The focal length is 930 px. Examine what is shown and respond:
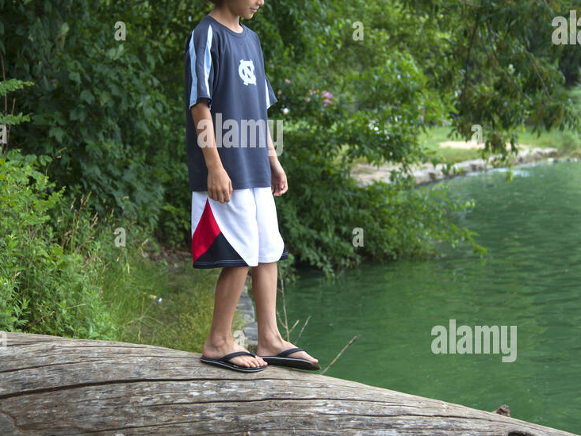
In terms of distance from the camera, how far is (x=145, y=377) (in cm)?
443

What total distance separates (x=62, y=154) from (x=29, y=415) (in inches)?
229

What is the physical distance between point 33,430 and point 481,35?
8.79 m

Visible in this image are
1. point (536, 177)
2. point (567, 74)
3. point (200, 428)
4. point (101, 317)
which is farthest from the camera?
point (567, 74)

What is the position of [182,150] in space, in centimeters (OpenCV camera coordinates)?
(-160, -100, 1367)

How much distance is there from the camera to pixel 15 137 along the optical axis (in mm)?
9970

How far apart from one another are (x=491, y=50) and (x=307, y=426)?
8.50 metres

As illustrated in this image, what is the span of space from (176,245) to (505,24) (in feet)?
18.2

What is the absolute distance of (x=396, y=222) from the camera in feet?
48.1

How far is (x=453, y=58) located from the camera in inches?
476

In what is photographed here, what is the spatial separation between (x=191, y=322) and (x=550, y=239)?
9425 mm

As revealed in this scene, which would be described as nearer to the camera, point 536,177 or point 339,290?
point 339,290

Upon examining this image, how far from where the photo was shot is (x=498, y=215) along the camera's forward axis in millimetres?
19707

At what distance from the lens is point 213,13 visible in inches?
187

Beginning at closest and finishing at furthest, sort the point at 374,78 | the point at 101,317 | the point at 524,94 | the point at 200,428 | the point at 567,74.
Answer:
the point at 200,428 < the point at 101,317 < the point at 524,94 < the point at 374,78 < the point at 567,74

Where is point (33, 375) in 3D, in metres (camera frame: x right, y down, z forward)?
(-1.24, 0.76, 4.46)

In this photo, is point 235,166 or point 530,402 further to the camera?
point 530,402

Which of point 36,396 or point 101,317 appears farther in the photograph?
point 101,317

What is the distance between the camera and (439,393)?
8.36 meters

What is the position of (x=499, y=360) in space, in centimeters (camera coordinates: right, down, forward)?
(208, 142, 951)

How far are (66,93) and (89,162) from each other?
2.54ft

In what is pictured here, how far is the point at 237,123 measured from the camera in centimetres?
462

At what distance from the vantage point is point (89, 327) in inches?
266
